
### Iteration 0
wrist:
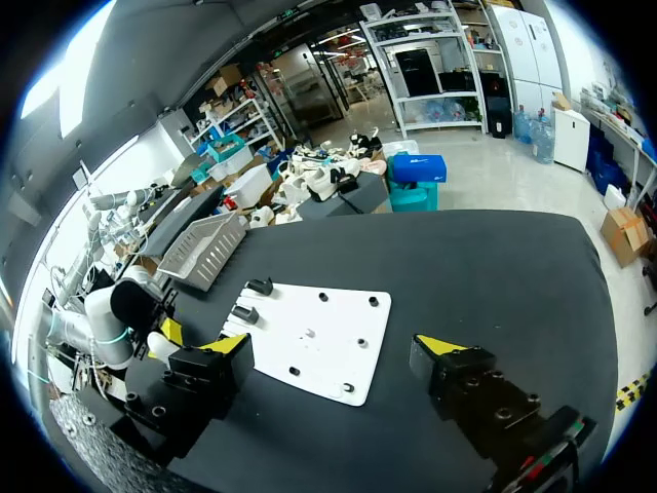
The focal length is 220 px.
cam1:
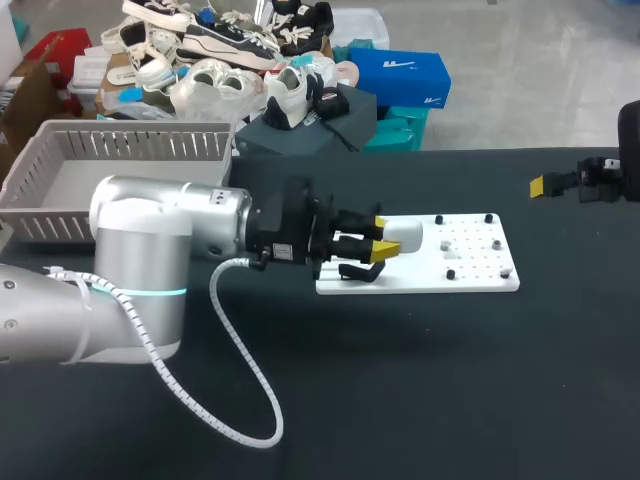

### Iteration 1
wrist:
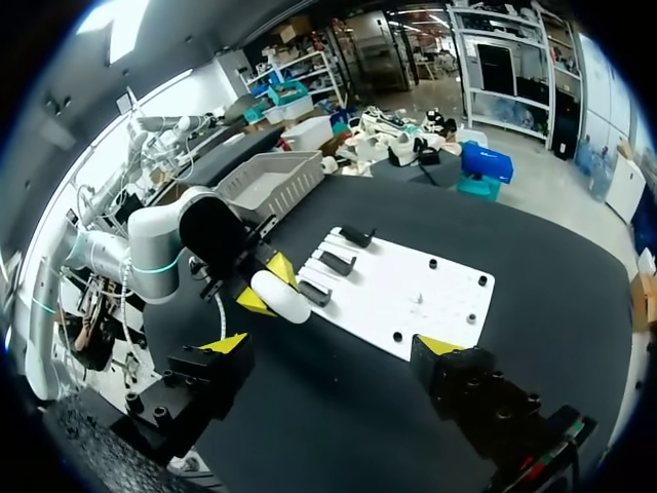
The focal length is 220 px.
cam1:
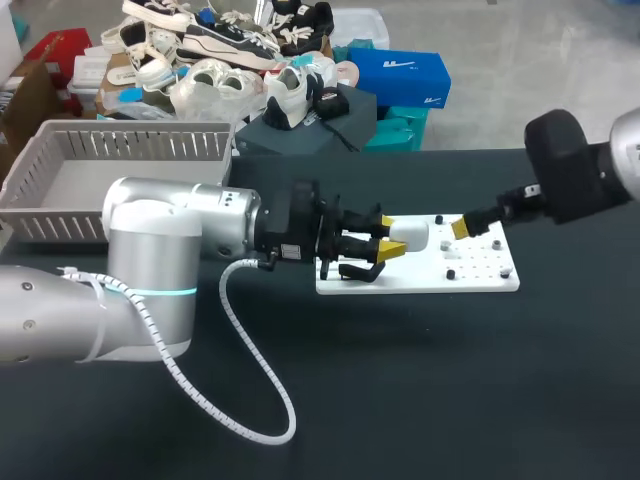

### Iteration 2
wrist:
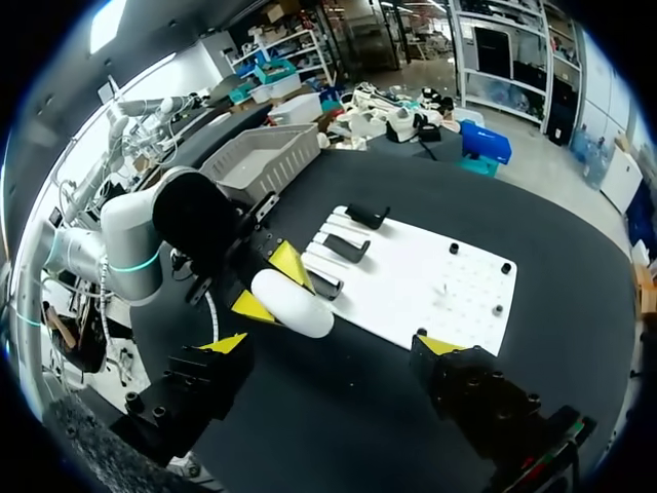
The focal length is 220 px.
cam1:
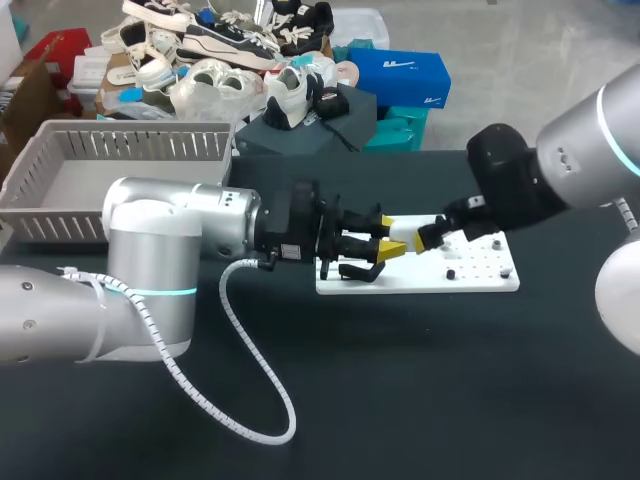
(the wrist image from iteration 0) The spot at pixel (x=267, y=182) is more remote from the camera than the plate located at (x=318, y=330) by 157 centimetres.
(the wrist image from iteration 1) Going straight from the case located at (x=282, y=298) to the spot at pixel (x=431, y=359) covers 12 centimetres.
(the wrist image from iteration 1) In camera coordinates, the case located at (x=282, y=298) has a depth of 16 centimetres.
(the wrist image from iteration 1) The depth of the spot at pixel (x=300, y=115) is 222 centimetres.
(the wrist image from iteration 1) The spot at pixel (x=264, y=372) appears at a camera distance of 28 centimetres.
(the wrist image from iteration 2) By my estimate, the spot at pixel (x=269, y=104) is 115 centimetres from the camera.
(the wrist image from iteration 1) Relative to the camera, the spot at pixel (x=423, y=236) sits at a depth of 35 centimetres.
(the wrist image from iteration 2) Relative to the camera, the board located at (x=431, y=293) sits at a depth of 24 centimetres.
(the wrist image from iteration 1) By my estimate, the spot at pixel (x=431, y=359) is 8 centimetres from the camera.
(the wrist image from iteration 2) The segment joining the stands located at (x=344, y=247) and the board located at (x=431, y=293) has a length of 13 centimetres.
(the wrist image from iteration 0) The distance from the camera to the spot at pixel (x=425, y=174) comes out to 113 centimetres.
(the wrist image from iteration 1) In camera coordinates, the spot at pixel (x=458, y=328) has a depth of 23 centimetres.
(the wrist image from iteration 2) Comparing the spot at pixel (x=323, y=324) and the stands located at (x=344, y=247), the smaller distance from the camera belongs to the spot at pixel (x=323, y=324).
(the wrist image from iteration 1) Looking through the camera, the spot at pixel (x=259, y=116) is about 274 centimetres away.
